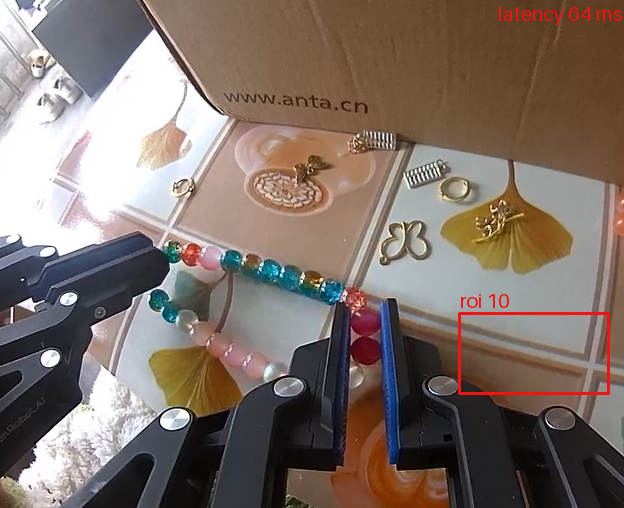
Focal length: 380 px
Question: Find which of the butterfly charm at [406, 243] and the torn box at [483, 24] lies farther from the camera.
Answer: The butterfly charm is deeper.

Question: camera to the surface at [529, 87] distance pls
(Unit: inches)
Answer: Roughly 3.9 inches.

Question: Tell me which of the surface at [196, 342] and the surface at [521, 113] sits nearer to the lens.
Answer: The surface at [521, 113] is nearer.

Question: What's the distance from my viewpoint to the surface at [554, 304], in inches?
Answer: Somewhere near 4.6 inches.

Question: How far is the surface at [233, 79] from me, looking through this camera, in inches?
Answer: Depth: 6.2 inches.

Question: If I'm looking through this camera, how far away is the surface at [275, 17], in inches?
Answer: It's about 4.5 inches away.

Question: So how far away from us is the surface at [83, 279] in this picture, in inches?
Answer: 4.8 inches from the camera.

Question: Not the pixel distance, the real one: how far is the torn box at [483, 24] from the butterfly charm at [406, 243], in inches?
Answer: Roughly 3.4 inches.

